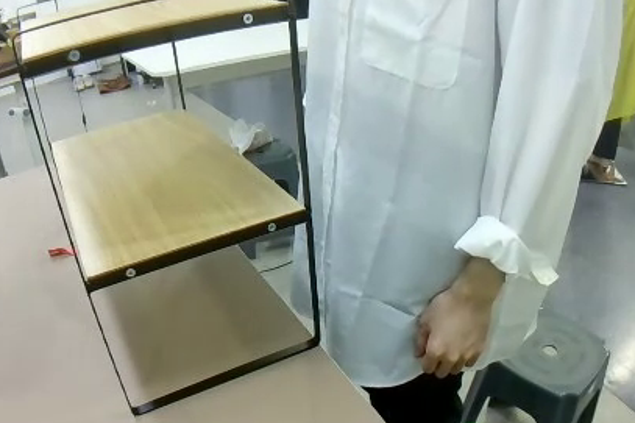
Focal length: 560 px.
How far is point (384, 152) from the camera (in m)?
0.616
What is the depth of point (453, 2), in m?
0.495
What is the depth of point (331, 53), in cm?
65.3
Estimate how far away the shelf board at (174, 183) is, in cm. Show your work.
Real span: about 19.6 cm
Edge pixels: (68, 218), (245, 160)
Span in pixels = sqrt((245 - 68)^2 + (218 - 160)^2) = 186 px
Distance = focal length * real span / span in pixels = 560 * 19.6 / 186 = 59.0 cm
